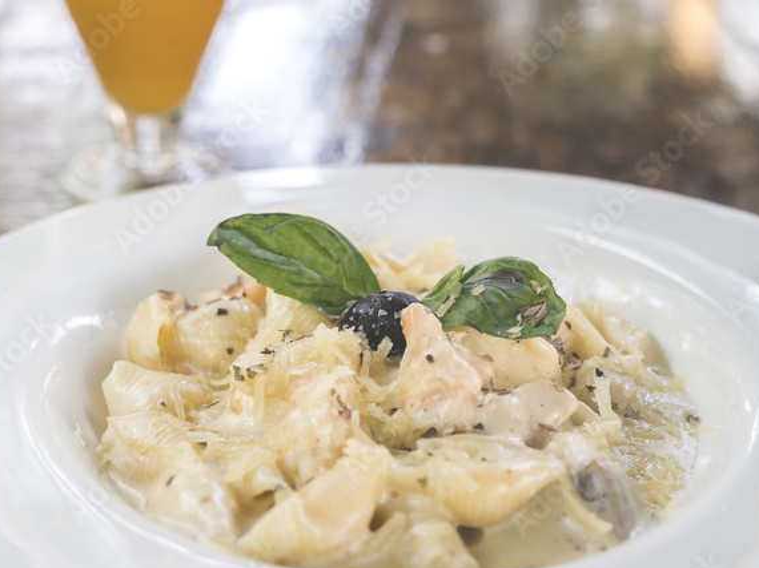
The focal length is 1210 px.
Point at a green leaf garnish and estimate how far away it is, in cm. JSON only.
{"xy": [350, 280], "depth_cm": 31.1}
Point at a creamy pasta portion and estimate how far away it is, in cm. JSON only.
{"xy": [392, 434], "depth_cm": 28.2}
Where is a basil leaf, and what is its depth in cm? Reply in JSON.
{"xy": [297, 258], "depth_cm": 30.5}
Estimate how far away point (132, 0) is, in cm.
41.3
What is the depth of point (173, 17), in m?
0.422
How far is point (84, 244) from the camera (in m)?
0.345
